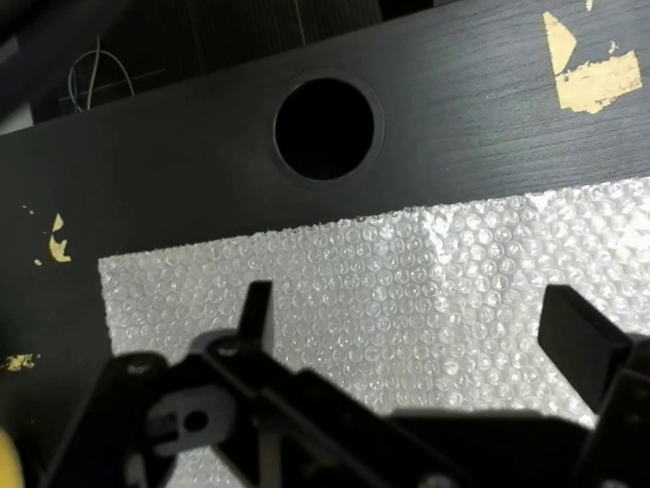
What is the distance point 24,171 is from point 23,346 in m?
0.149

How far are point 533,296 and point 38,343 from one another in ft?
1.292

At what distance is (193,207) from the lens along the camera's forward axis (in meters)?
0.386

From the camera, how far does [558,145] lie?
33.5 cm

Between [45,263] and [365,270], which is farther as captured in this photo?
[45,263]

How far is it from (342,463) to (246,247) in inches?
11.94

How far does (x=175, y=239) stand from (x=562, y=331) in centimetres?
30.8

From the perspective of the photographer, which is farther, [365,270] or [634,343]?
[365,270]

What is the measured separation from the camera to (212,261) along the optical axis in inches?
14.93

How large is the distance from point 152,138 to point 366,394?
256 millimetres

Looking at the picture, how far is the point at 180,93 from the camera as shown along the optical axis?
385 mm

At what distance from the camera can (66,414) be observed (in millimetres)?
413

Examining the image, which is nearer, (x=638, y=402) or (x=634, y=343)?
(x=638, y=402)

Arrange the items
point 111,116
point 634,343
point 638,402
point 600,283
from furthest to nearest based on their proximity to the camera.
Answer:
1. point 111,116
2. point 600,283
3. point 634,343
4. point 638,402

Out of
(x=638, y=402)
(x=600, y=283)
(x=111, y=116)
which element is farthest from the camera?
(x=111, y=116)

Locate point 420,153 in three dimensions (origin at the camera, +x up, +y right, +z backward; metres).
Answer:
(0.064, 0.067, -0.352)

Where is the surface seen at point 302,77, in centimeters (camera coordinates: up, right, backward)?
(12.3, -1.6, -36.6)

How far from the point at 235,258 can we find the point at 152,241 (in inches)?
2.91

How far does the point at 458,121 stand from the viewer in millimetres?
347

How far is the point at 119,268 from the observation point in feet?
1.304

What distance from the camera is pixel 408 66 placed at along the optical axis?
35.2 centimetres

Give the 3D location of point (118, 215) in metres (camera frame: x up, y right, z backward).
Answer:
(0.023, -0.168, -0.398)

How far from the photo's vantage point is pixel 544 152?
33.6 centimetres
